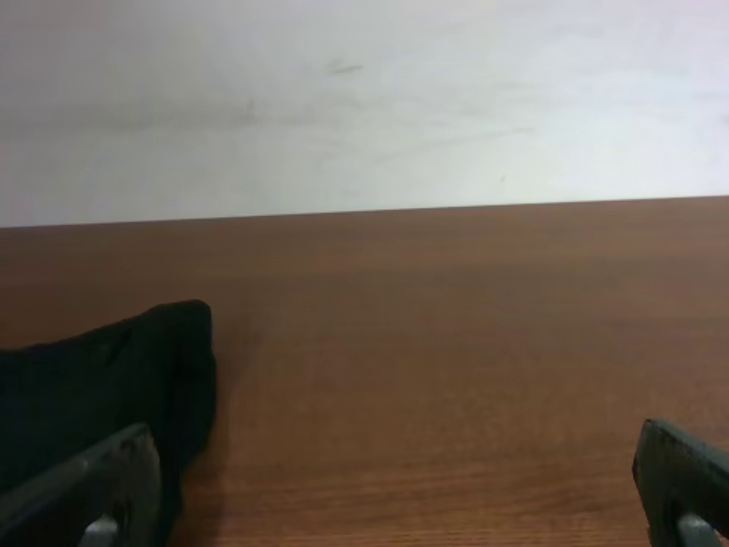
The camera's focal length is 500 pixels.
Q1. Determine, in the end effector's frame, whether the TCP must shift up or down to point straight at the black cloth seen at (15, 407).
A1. It's down in the gripper's frame.

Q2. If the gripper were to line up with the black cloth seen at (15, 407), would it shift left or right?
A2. Left, as far as I can tell.

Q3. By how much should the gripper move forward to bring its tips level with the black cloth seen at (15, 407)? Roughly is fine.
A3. 0.17 m in the pointing direction.

